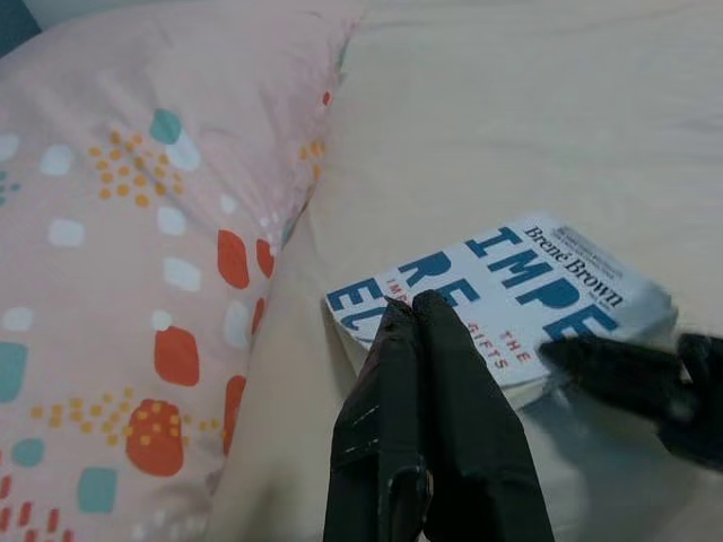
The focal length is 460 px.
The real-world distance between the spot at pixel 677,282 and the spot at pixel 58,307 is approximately 38 cm.
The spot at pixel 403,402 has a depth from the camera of 7 cm.
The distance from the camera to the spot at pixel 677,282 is 32 cm.
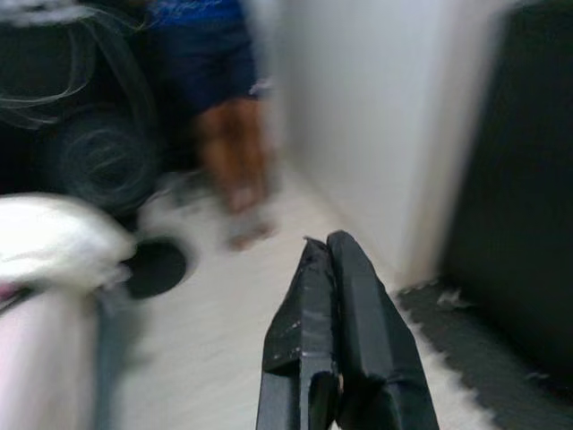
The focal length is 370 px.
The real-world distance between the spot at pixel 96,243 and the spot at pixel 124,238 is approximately 11 cm.
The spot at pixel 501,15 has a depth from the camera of 80 cm.
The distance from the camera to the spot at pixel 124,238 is 93 cm.
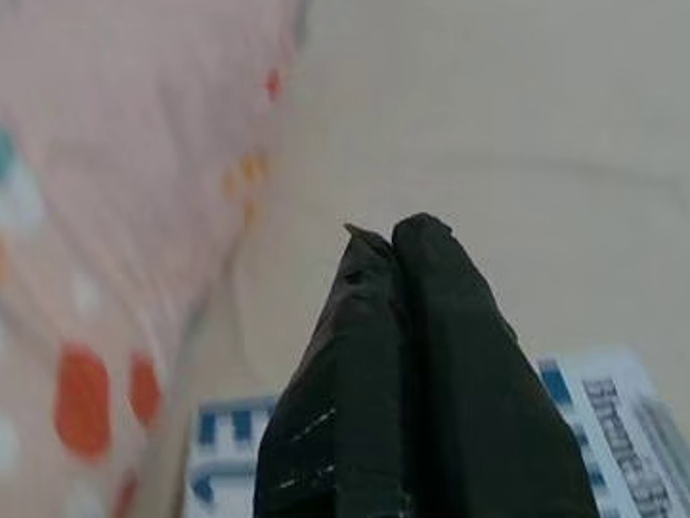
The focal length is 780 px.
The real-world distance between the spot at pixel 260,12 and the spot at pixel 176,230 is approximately 16 cm.
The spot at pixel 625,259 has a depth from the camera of 39 cm.
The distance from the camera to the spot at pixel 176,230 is 33 cm.
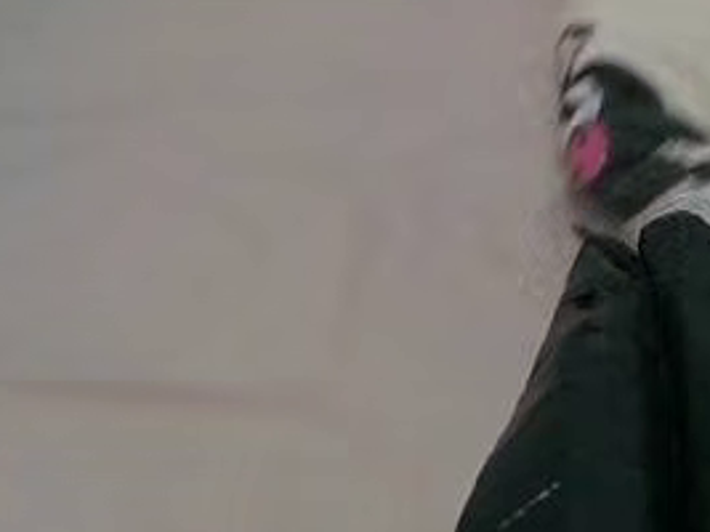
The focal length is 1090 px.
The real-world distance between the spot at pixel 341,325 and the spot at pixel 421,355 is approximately 5 cm.
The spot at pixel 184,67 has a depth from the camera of 83 cm.
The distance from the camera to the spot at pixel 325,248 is 67 cm.
